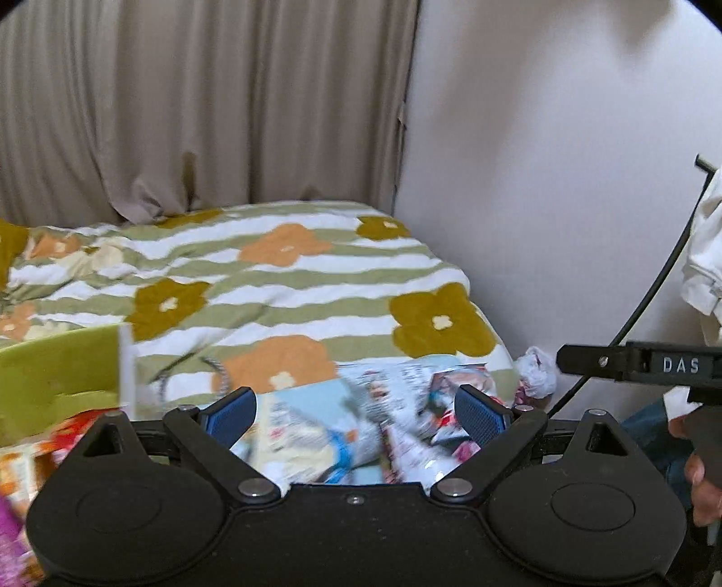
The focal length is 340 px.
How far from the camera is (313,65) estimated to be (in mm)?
1011

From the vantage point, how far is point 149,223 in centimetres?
100.1

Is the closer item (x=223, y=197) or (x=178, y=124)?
(x=178, y=124)

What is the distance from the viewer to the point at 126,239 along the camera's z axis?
2.884 feet

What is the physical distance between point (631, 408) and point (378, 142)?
134.8 cm

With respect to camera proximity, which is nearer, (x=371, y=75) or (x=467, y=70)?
(x=467, y=70)

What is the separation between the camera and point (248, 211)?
44.56 inches

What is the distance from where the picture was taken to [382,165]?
136.9cm

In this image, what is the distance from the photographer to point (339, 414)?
382mm

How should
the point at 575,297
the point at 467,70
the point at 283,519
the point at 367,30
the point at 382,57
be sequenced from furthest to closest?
1. the point at 382,57
2. the point at 367,30
3. the point at 467,70
4. the point at 575,297
5. the point at 283,519

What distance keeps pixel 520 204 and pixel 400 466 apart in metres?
0.86

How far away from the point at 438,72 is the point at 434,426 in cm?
124.9

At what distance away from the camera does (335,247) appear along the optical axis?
101.4cm

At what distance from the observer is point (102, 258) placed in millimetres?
791

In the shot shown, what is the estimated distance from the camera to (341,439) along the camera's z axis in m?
0.29

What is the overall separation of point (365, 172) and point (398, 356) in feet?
3.26

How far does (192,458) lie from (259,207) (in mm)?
1248

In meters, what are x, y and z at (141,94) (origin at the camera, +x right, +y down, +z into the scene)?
(-0.734, -0.755, 0.792)

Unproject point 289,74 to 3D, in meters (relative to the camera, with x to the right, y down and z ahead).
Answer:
(-0.253, -0.910, 1.025)

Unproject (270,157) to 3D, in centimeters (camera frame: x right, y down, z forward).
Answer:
(-34.4, -63.6, 123.5)

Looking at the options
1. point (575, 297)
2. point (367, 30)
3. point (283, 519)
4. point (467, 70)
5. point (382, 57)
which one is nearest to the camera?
point (283, 519)

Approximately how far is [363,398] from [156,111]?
1178mm

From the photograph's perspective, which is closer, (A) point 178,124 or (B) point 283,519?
(B) point 283,519
